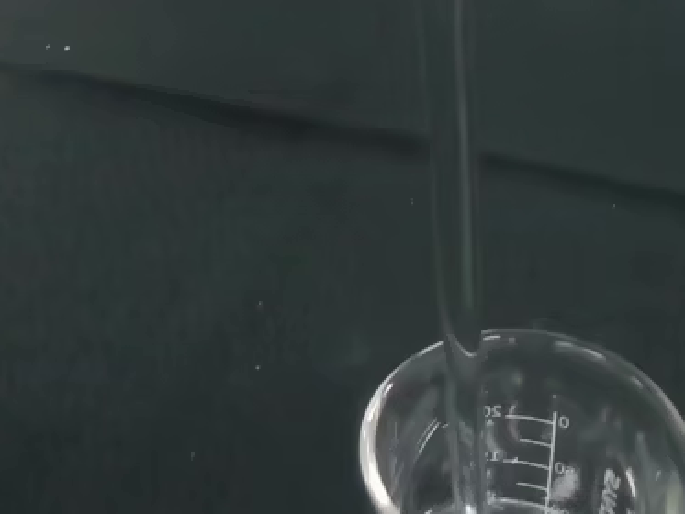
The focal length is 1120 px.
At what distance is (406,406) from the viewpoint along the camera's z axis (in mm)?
265

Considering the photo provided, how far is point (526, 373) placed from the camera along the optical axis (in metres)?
0.272

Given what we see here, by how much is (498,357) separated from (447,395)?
0.050 feet

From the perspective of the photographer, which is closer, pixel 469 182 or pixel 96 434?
pixel 96 434

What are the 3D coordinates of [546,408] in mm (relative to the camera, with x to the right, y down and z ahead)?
(49, 36, 276)

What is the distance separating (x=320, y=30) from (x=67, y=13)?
137 millimetres

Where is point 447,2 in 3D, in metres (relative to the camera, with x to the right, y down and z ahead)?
(0.051, -0.126, 0.556)

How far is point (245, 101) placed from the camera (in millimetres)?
511

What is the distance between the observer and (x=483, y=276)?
420 millimetres

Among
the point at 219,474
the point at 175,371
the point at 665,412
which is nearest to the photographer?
the point at 665,412

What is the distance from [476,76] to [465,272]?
13.4 cm

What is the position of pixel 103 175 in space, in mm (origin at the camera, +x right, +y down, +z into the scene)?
(-102, -35, 475)

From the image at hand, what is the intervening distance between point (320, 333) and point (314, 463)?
5.7 centimetres

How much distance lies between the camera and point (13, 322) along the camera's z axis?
0.411 m

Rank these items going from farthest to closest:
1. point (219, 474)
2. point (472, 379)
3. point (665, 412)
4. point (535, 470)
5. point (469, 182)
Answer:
point (469, 182) > point (219, 474) > point (535, 470) > point (472, 379) > point (665, 412)

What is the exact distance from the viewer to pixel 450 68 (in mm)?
521

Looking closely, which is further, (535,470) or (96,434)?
(96,434)

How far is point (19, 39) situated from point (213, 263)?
20.9 centimetres

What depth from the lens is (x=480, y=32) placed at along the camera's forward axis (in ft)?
1.789

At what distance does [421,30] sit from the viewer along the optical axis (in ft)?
1.793

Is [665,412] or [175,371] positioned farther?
[175,371]

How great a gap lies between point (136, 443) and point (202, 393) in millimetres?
29

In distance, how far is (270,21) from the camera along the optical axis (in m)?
0.563
